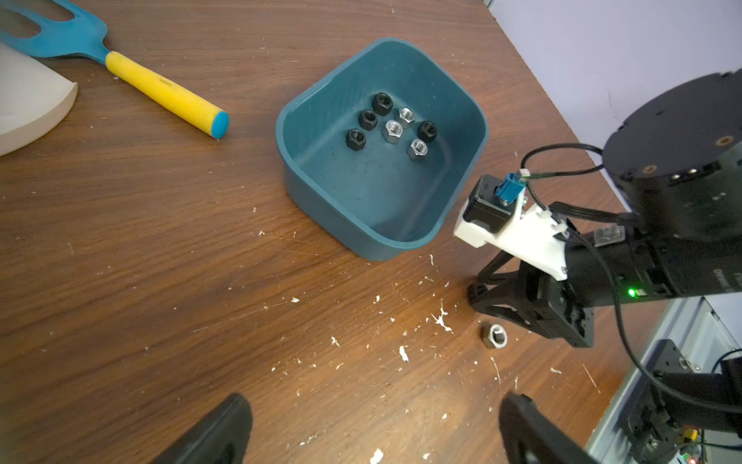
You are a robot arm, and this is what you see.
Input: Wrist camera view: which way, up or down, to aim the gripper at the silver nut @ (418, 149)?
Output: Up.
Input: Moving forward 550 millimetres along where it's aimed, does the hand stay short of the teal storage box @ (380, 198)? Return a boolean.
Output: False
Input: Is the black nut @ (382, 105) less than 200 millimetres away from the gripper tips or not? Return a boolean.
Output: False
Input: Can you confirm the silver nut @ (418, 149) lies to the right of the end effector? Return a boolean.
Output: True
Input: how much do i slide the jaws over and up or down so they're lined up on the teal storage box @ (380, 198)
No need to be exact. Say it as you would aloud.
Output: Right: ten millimetres; up: two millimetres.
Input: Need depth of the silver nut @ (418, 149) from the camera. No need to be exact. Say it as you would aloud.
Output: Three hundred fifty millimetres.
